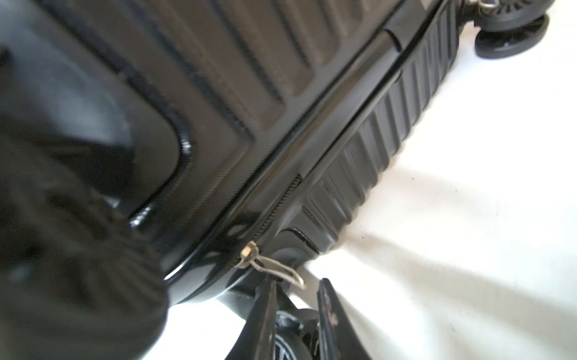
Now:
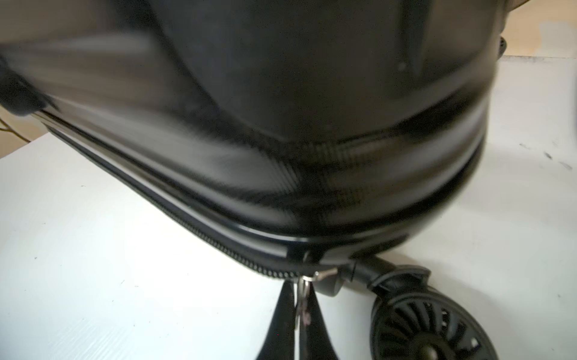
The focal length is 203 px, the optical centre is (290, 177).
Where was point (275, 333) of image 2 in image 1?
on the gripper
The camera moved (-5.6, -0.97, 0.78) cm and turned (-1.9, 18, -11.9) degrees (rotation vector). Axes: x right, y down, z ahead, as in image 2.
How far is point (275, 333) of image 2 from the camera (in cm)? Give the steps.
In image 1: it moves with the camera, so can't triangulate
Depth by eye ~ 6.5 cm
